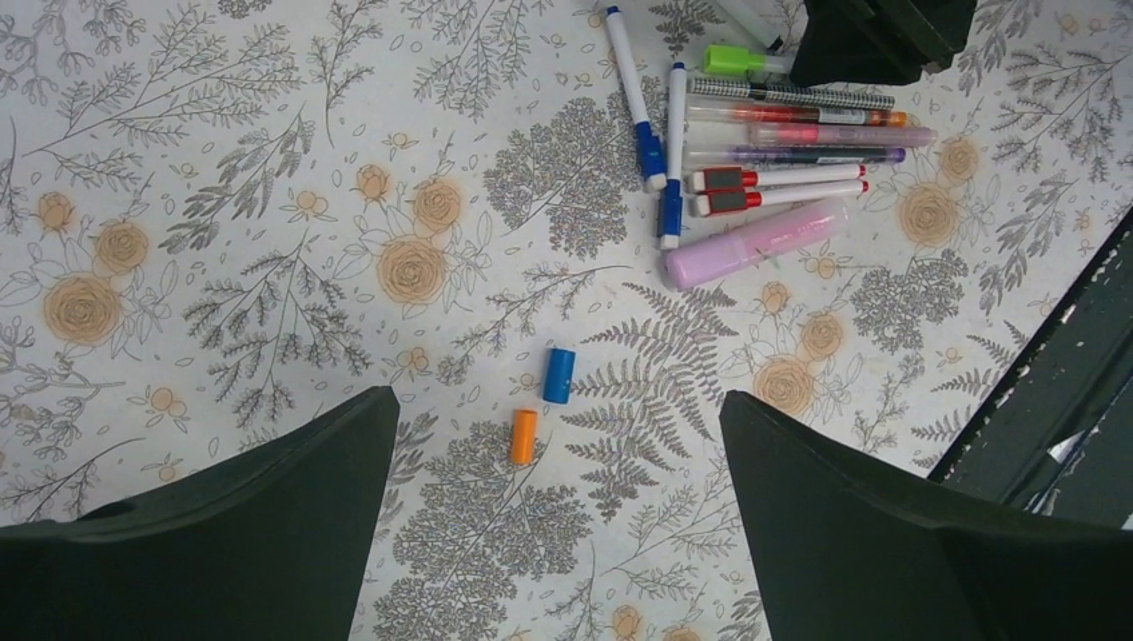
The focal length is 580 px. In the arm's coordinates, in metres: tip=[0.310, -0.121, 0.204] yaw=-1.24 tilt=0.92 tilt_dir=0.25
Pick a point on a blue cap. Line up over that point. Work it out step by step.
Blue cap: pixel (560, 363)
Going straight down, the gripper lands at: (531, 372)
Error right in the image ≈ 0.016 m
Error up in the image ≈ 0.005 m
Image right, in the arm's axes = (cos(yaw), sin(yaw)) = (cos(-1.24), sin(-1.24)) = (0.325, -0.946)
Image up, in the arm's axes = (-sin(yaw), cos(yaw)) = (0.946, 0.325)
Move = error right × image right + error up × image up = 0.016 × (0.325, -0.946) + 0.005 × (0.946, 0.325) = (0.010, -0.014) m
New position = tip + move = (0.310, -0.121) + (0.010, -0.014) = (0.320, -0.135) m
Length of the move = √(0.010² + (-0.014)²) = 0.017 m
Lined up to begin with (within 0.02 m)? 0.017 < 0.02, so yes
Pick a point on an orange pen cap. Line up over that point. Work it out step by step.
Orange pen cap: pixel (525, 423)
Going straight down, the gripper lands at: (531, 372)
Error right in the image ≈ -0.004 m
Error up in the image ≈ -0.029 m
Image right, in the arm's axes = (cos(yaw), sin(yaw)) = (cos(-1.24), sin(-1.24)) = (0.325, -0.946)
Image up, in the arm's axes = (-sin(yaw), cos(yaw)) = (0.946, 0.325)
Move = error right × image right + error up × image up = -0.004 × (0.325, -0.946) + (-0.029) × (0.946, 0.325) = (-0.029, -0.006) m
New position = tip + move = (0.310, -0.121) + (-0.029, -0.006) = (0.281, -0.127) m
Length of the move = √((-0.029)² + (-0.006)²) = 0.030 m
Lined up to begin with (within 0.02 m)? 0.030 ≥ 0.02, so no
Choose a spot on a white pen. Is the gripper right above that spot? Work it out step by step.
White pen: pixel (674, 140)
Going straight down, the gripper lands at: (531, 372)
Error right in the image ≈ 0.082 m
Error up in the image ≈ 0.138 m
Image right, in the arm's axes = (cos(yaw), sin(yaw)) = (cos(-1.24), sin(-1.24)) = (0.325, -0.946)
Image up, in the arm's axes = (-sin(yaw), cos(yaw)) = (0.946, 0.325)
Move = error right × image right + error up × image up = 0.082 × (0.325, -0.946) + 0.138 × (0.946, 0.325) = (0.157, -0.033) m
New position = tip + move = (0.310, -0.121) + (0.157, -0.033) = (0.467, -0.154) m
Length of the move = √(0.157² + (-0.033)²) = 0.160 m
Lined up (within 0.02 m)? 0.160 ≥ 0.02, so no
